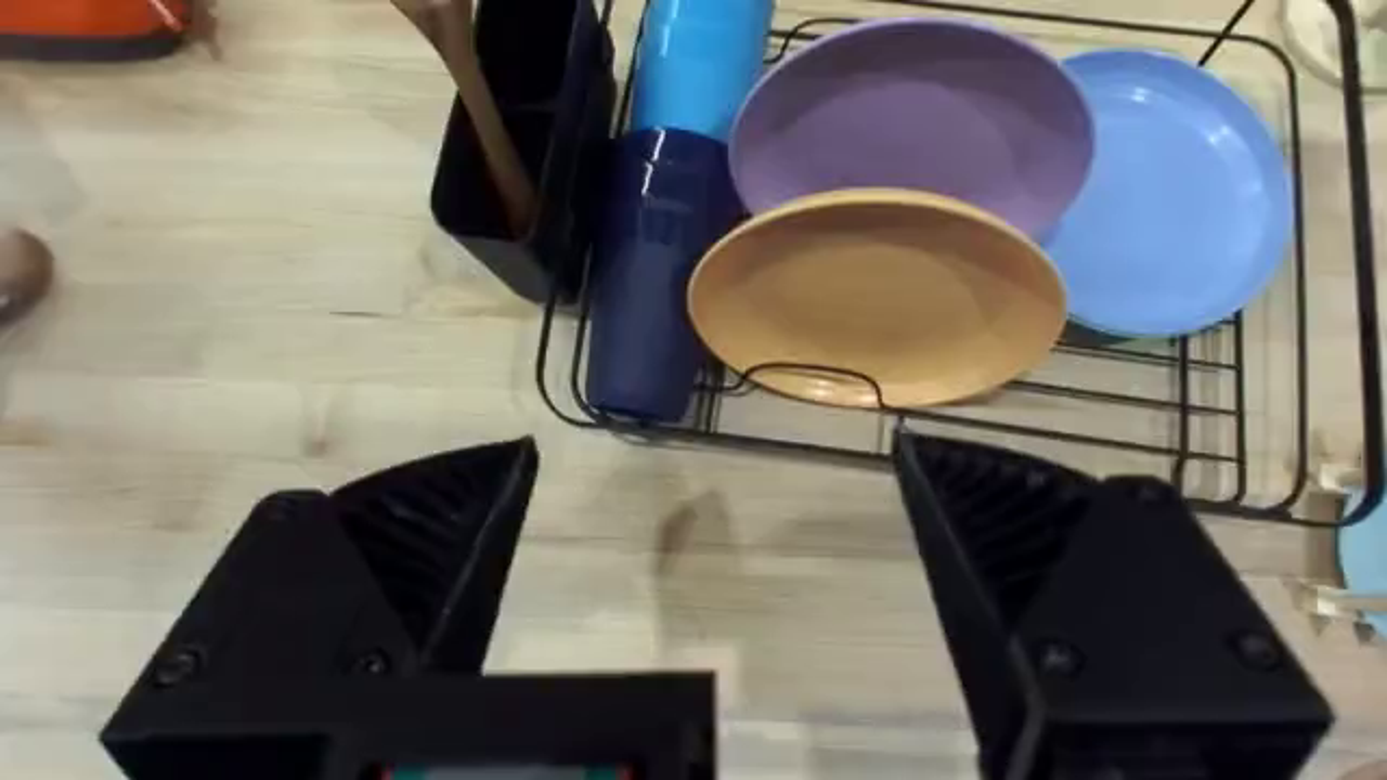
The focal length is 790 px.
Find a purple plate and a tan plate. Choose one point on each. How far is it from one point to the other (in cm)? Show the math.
Purple plate: pixel (917, 105), depth ≈ 38.7 cm
Tan plate: pixel (878, 282), depth ≈ 38.3 cm
Gap in the image plane ≈ 9.0 cm
Depth gap = 38.7 - 38.3 = 0.4 cm
Total distance = √(gap in the image plane² + depth gap²) = √(9.0² + 0.4²) = 9.0 cm
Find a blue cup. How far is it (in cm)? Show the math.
Pixel: (672, 198)
Opposite edges: (632, 417), (686, 134)
Size in pixels = √((686 - 632)² + (417 - 134)²) = 288 px
Actual size ≈ 15.0 cm
Depth = focal length × actual size / size in pixels = 790 × 15.0 / 288 = 41.1 cm
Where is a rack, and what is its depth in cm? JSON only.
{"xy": [1193, 443], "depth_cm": 45.9}
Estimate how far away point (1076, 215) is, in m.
0.47
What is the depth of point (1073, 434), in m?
0.46
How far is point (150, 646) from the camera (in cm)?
44.6
